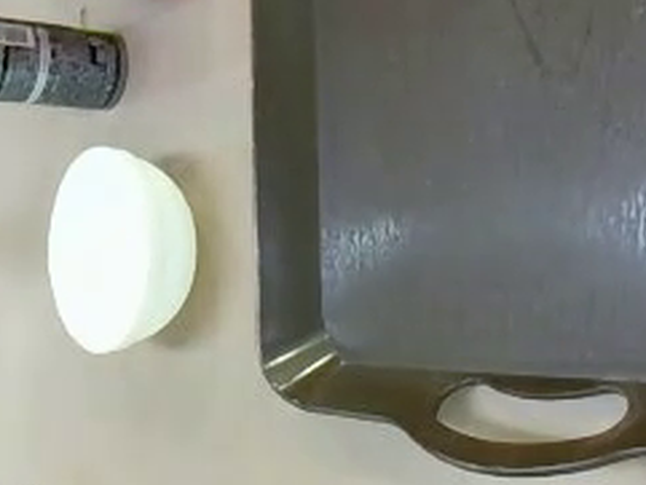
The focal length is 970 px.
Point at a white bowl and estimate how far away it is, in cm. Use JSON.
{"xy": [121, 234], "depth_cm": 51.9}
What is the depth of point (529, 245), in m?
0.364
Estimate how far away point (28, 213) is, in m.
0.709
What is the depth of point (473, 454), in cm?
34.7
